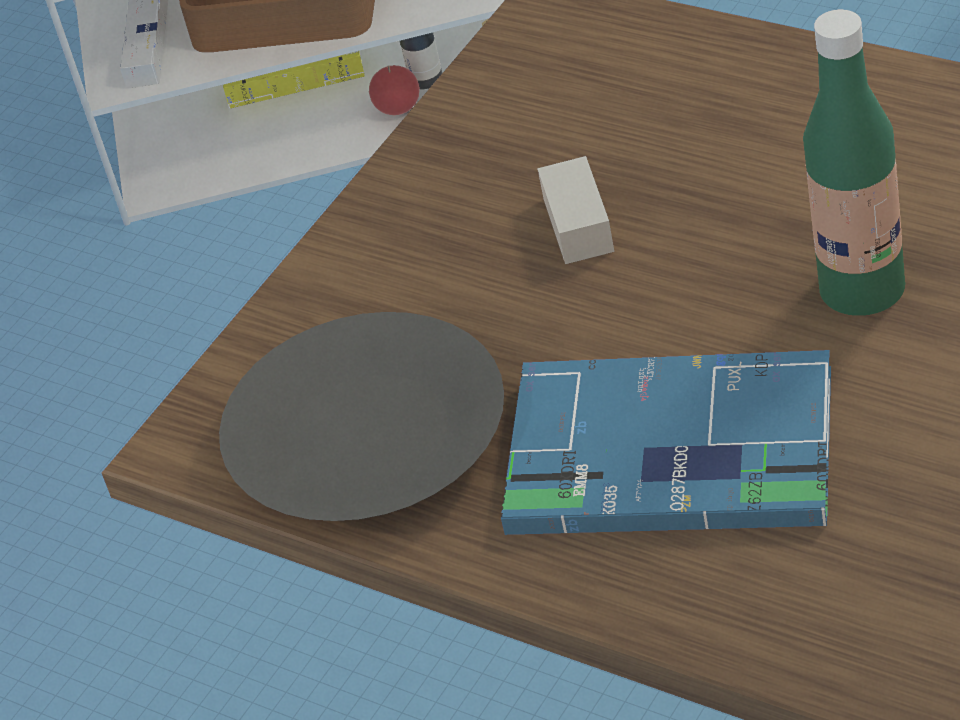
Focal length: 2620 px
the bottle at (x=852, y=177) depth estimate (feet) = 6
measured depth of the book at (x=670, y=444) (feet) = 6
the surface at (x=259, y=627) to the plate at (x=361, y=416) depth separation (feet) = 3
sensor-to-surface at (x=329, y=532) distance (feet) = 6
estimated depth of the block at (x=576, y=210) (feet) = 6
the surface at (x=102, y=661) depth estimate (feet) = 9
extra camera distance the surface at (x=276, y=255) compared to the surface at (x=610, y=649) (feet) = 5
